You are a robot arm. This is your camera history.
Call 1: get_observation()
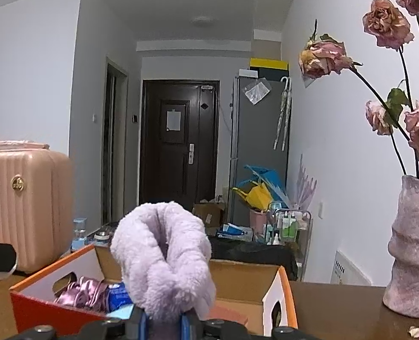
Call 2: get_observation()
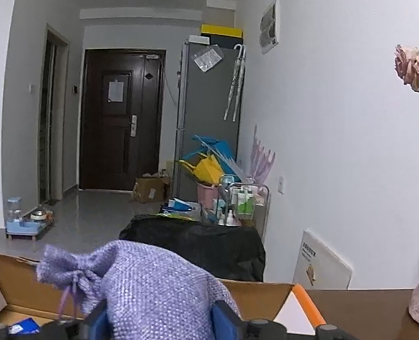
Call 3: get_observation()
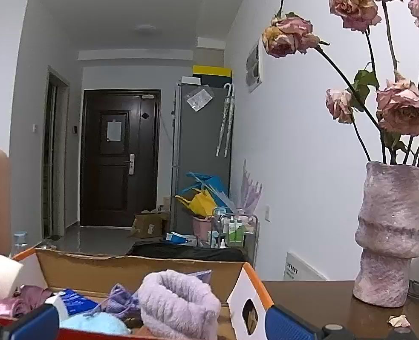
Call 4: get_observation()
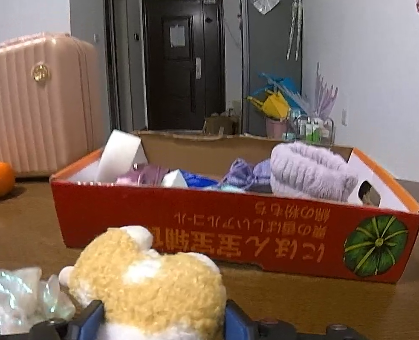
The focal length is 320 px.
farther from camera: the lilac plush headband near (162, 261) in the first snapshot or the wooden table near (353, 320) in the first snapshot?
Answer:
the wooden table
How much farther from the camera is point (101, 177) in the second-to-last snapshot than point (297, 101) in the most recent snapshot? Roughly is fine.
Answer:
2.5 meters
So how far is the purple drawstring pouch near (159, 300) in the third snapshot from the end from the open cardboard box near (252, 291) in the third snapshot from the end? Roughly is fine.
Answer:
0.2 meters
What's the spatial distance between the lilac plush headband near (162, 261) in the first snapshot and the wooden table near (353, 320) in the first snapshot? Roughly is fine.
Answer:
0.5 meters
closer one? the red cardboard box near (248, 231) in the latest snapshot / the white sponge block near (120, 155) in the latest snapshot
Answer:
the red cardboard box
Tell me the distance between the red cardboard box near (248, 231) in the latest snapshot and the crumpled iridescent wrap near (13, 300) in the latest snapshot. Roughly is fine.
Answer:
0.2 meters
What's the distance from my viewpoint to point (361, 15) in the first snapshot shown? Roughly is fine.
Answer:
1.2 meters
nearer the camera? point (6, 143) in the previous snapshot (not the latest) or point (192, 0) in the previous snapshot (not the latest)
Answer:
point (6, 143) in the previous snapshot (not the latest)
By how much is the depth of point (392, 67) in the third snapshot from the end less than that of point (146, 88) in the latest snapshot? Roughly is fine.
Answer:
3.9 meters
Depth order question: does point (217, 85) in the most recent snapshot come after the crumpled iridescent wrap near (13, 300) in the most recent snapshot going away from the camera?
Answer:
yes
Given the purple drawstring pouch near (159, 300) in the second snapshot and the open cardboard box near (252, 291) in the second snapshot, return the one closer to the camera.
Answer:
the purple drawstring pouch
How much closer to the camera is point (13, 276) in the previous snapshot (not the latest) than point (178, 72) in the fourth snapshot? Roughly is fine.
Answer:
4.4 meters
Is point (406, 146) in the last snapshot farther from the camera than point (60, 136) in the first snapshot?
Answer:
no
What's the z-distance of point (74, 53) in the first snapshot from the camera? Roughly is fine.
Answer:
2.7 meters
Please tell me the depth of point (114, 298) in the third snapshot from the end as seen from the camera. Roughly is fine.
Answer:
0.1 meters
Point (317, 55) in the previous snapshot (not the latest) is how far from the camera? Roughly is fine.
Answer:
1.3 meters
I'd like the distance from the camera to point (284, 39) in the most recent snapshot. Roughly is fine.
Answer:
2.8 meters
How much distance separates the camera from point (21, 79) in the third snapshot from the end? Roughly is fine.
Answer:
2.5 meters
